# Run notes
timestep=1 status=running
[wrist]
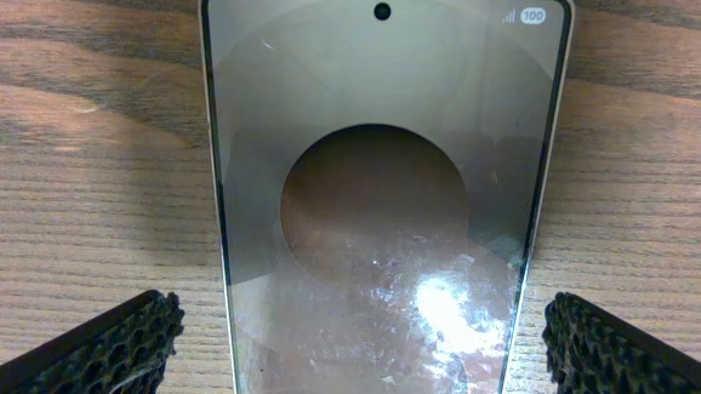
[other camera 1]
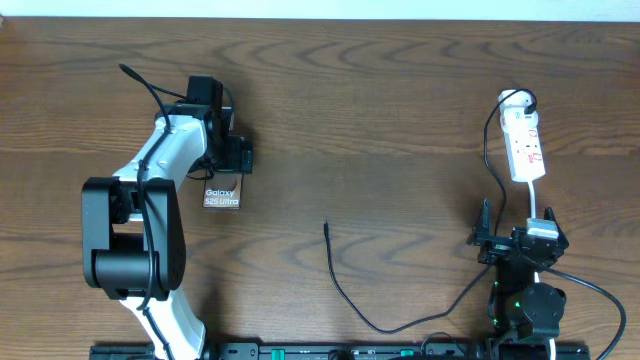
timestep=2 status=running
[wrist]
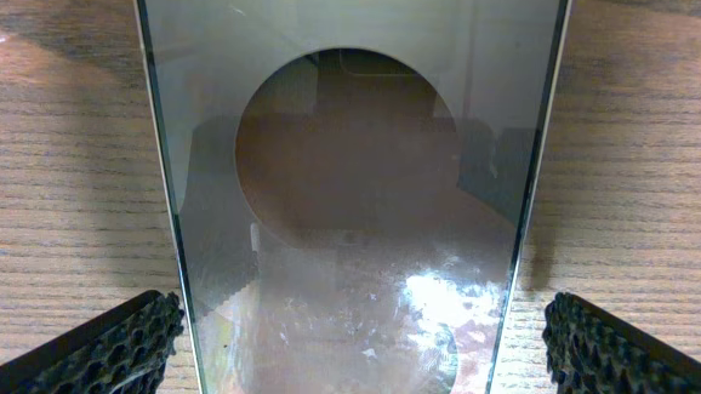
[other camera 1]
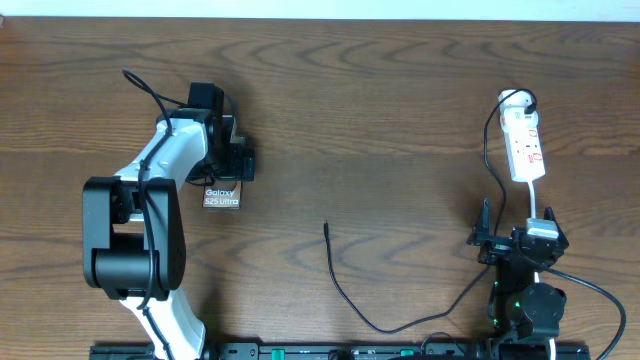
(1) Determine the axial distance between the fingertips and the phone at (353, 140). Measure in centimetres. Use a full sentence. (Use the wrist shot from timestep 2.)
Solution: The gripper's remaining advance to be level with the phone at (353, 140) is 1 cm.
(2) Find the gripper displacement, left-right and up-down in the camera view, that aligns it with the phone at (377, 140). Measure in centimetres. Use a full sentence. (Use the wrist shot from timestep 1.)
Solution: For a straight-on approach to the phone at (377, 140), shift the end effector 0 cm to the right and 4 cm up.
